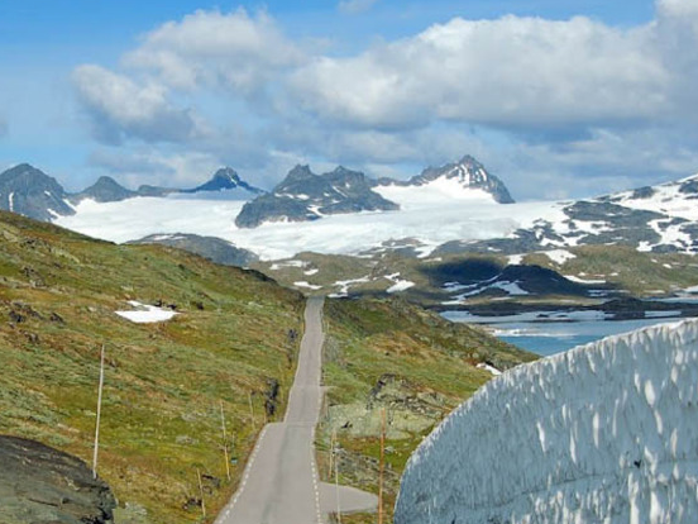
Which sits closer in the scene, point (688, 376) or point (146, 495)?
point (688, 376)

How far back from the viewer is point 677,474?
1086cm

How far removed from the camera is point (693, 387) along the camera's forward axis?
415 inches

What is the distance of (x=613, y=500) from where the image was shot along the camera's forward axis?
12.7 meters

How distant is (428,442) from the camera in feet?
106

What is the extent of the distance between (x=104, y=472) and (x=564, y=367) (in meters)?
50.9

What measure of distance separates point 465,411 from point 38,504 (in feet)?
56.0

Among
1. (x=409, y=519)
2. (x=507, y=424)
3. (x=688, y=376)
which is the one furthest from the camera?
(x=409, y=519)

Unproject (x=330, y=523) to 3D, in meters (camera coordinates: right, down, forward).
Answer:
(-1.02, 14.46, 56.66)

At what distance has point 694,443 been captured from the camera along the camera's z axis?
10523 mm

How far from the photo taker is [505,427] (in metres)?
19.1

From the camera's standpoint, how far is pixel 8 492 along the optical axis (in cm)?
3356

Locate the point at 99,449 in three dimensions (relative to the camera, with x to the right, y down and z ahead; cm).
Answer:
(-1653, 1242, 6729)

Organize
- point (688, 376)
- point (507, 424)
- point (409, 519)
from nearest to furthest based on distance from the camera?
point (688, 376)
point (507, 424)
point (409, 519)

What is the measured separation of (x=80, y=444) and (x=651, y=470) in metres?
58.0

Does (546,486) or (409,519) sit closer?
(546,486)

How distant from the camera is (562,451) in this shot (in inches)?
597

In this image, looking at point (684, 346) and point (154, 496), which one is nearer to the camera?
point (684, 346)

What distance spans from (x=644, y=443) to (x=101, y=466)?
2164 inches

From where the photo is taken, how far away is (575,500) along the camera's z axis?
47.0ft

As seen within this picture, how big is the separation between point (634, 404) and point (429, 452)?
19623 mm

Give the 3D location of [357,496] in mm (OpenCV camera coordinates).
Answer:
(574, 16573, 72470)

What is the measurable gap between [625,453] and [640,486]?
693 millimetres
